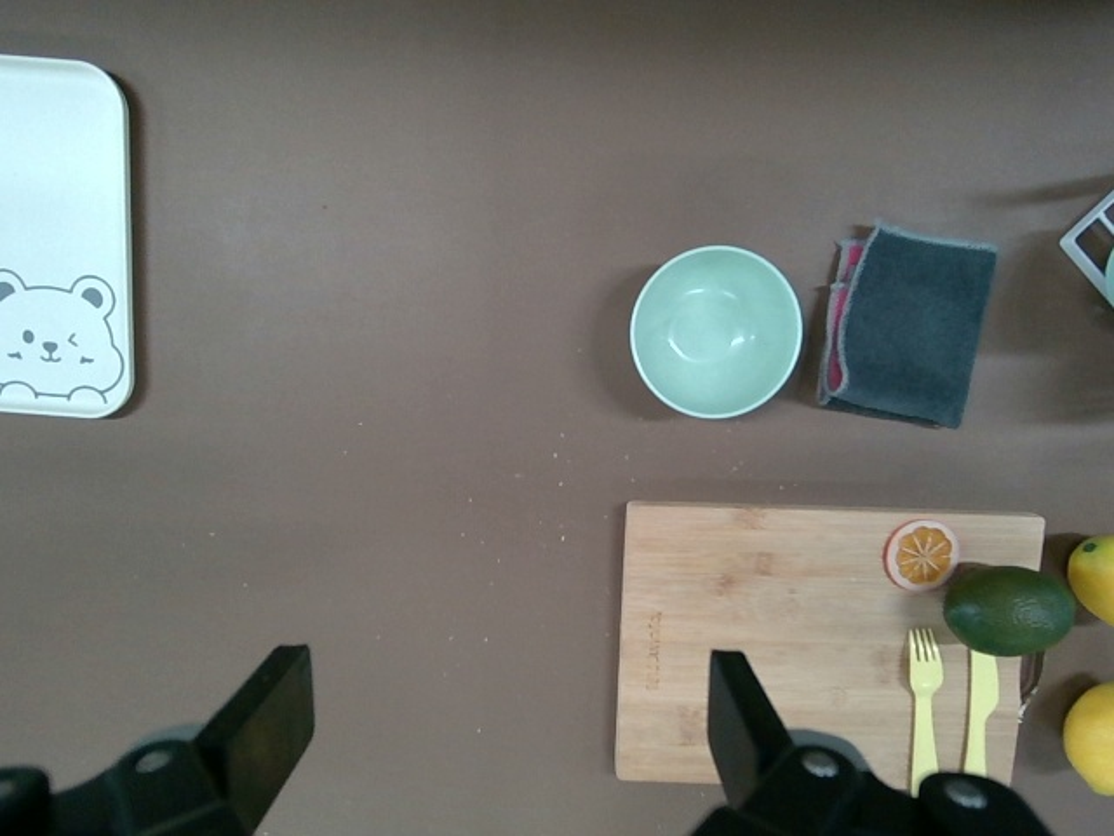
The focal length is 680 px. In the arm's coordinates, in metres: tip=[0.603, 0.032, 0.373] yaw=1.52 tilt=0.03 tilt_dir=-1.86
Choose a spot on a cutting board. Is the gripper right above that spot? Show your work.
Cutting board: pixel (787, 587)
Going straight down, the gripper lands at: (557, 444)
Gap right in the image ≈ 0.183 m
Gap up in the image ≈ -0.115 m
Image right, in the arm's axes = (cos(yaw), sin(yaw)) = (cos(1.52), sin(1.52)) = (0.051, 0.999)
Image up, in the arm's axes = (-sin(yaw), cos(yaw)) = (-0.999, 0.051)
Move = gap right × image right + gap up × image up = 0.183 × (0.051, 0.999) + (-0.115) × (-0.999, 0.051) = (0.124, 0.177) m
Target = tip + move = (0.603, 0.032) + (0.124, 0.177) = (0.727, 0.209) m
Distance to move = √(0.124² + 0.177²) = 0.216 m
Lined up (within 0.02 m)? 0.216 ≥ 0.02, so no
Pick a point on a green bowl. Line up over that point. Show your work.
Green bowl: pixel (718, 330)
Going straight down, the gripper lands at: (557, 444)
Gap right in the image ≈ 0.123 m
Gap up in the image ≈ 0.088 m
Image right, in the arm's axes = (cos(yaw), sin(yaw)) = (cos(1.52), sin(1.52)) = (0.051, 0.999)
Image up, in the arm's axes = (-sin(yaw), cos(yaw)) = (-0.999, 0.051)
Move = gap right × image right + gap up × image up = 0.123 × (0.051, 0.999) + 0.088 × (-0.999, 0.051) = (-0.082, 0.127) m
Target = tip + move = (0.603, 0.032) + (-0.082, 0.127) = (0.521, 0.159) m
Distance to move = √((-0.082)² + 0.127²) = 0.151 m
Already lined up (within 0.02 m)? 0.151 ≥ 0.02, so no
